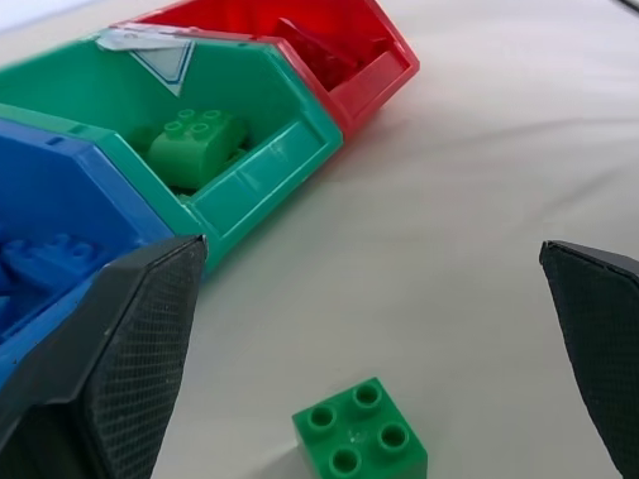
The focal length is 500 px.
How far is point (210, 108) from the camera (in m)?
0.315
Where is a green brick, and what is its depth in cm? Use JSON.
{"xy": [361, 444], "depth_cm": 14.8}
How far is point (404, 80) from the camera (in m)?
0.345
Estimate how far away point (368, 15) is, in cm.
36.2
